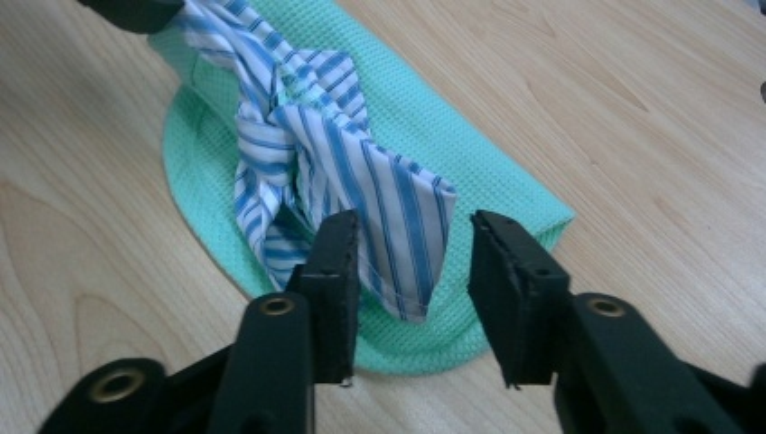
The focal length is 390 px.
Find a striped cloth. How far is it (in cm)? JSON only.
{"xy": [315, 169], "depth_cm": 10.6}
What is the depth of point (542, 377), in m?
0.075
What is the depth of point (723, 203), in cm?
20.4
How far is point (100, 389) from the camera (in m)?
0.053
